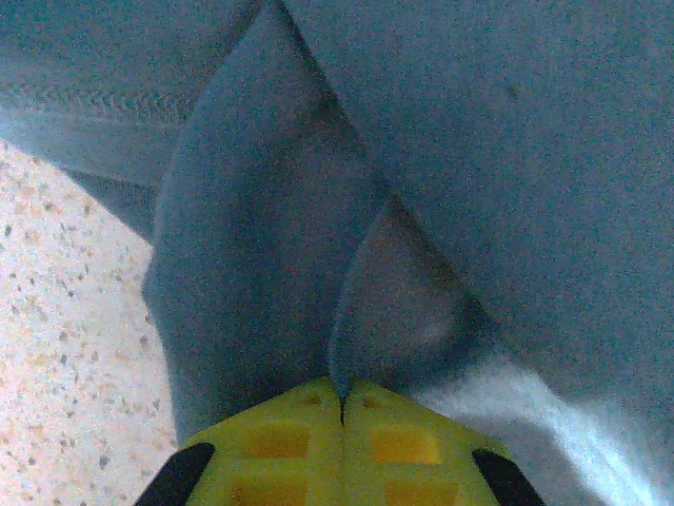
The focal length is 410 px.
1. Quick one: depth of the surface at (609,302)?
It's 0.087 m away.
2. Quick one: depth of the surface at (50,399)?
It's 0.117 m away.
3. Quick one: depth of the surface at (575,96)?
It's 0.079 m away.
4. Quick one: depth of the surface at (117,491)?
It's 0.121 m away.
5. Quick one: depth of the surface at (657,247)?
It's 0.084 m away.
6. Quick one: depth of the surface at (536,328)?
It's 0.091 m away.
